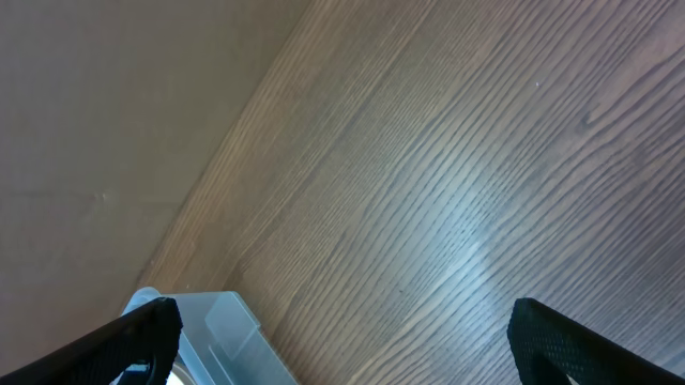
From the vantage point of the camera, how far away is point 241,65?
1.574ft

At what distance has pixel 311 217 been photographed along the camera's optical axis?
1.474 ft

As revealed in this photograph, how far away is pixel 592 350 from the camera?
0.07 meters

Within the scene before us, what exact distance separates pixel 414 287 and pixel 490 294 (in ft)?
0.25

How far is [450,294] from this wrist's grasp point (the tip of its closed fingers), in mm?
299

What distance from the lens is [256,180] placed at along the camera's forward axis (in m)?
0.50

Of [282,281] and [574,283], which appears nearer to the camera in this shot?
[574,283]

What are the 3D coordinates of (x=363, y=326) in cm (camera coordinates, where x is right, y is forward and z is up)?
(2.8, 40.3, -15.8)

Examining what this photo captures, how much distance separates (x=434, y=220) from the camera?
375mm

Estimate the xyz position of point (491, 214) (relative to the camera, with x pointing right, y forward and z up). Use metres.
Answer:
(0.153, 0.348, -0.023)

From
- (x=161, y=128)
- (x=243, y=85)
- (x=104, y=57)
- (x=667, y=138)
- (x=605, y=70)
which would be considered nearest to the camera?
(x=667, y=138)

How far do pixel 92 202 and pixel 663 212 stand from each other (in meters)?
0.62

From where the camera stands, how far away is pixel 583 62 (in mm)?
322

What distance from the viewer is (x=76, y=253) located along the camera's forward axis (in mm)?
495

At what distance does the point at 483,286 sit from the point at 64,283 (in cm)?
58.0

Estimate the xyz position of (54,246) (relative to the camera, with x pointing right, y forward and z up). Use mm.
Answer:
(-385, 464, -75)

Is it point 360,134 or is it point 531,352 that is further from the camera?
point 360,134

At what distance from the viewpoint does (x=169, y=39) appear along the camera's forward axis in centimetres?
39.7

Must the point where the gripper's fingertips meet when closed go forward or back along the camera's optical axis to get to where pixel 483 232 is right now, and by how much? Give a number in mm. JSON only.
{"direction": "forward", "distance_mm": 256}

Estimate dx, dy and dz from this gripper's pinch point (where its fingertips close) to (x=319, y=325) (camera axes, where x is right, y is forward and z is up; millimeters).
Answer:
(-25, 336, -132)

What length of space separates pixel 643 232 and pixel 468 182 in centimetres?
14.9

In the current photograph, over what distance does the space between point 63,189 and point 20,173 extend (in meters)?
0.05

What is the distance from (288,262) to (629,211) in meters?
0.37

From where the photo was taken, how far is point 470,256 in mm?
355

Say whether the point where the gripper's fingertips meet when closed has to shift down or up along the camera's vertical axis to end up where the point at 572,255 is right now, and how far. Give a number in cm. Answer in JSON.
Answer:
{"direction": "down", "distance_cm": 2.3}

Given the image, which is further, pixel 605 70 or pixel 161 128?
pixel 161 128

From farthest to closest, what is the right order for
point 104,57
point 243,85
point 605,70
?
point 243,85 → point 104,57 → point 605,70
